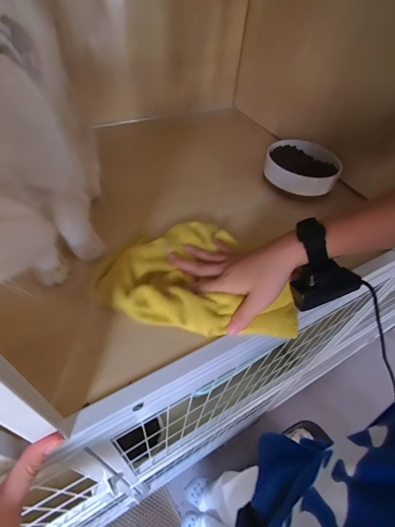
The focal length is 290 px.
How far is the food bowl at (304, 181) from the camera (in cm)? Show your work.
Endpoints: (263, 168), (342, 168)
Actual size ≈ 14.9 cm
Size in pixels = 342 − 263 = 79 px
Depth = focal length × actual size / size in pixels = 290 × 14.9 / 79 = 54.7 cm
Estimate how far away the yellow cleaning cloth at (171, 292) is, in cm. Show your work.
Endpoints: (97, 279), (298, 326)
Actual size ≈ 27.0 cm
Size in pixels = √((298 − 97)² + (326 − 279)²) = 206 px
Depth = focal length × actual size / size in pixels = 290 × 27.0 / 206 = 38.0 cm
